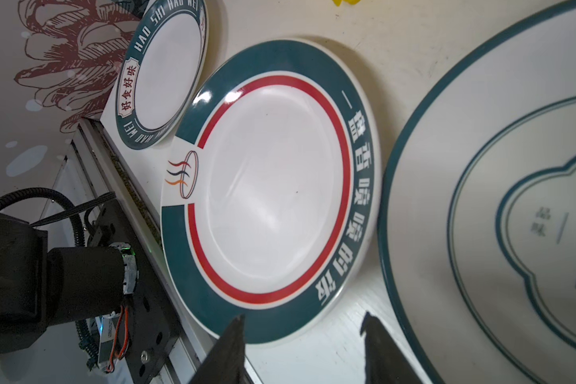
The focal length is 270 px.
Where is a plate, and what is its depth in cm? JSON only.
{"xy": [272, 194], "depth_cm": 20.4}
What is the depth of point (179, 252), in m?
0.22
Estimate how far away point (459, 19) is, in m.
0.15
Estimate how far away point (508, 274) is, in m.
0.12
